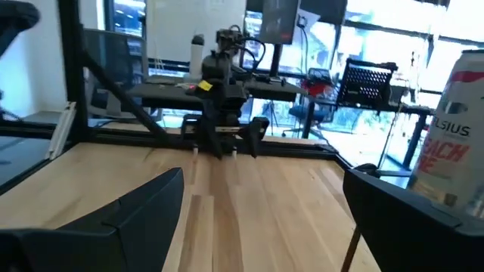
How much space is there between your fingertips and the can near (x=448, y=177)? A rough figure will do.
roughly 18 centimeters
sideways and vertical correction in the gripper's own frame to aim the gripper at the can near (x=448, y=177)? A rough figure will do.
right: 15 centimeters, down: 4 centimeters
